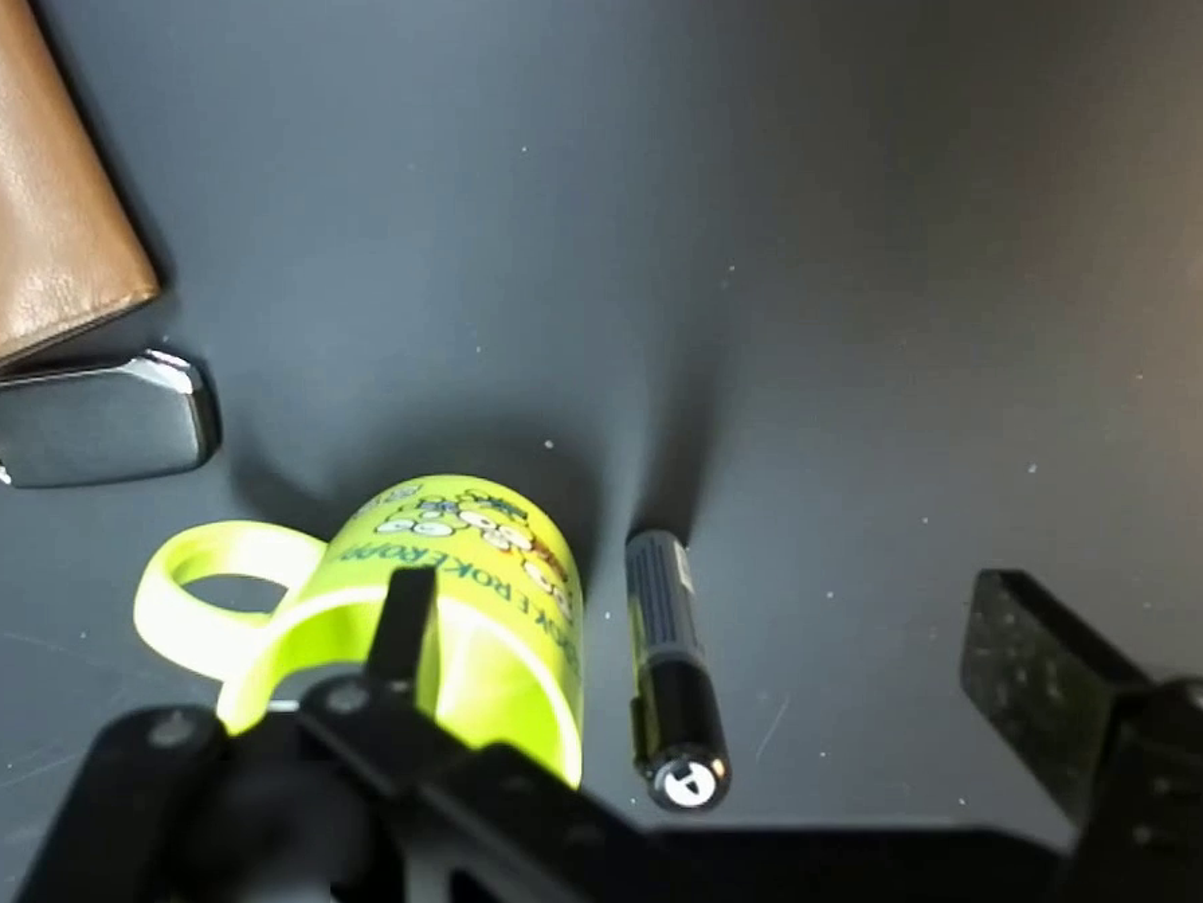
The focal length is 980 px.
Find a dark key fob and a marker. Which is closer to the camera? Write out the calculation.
Dark key fob: pixel (98, 425), depth ~ 29.9 cm
Marker: pixel (677, 720), depth ~ 20.0 cm
Depths: 20.0 < 29.9
Closer to the camera: marker
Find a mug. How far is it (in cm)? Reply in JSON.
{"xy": [445, 522], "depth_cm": 26.2}
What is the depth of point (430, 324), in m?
0.295
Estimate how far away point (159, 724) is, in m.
0.107
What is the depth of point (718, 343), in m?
0.291
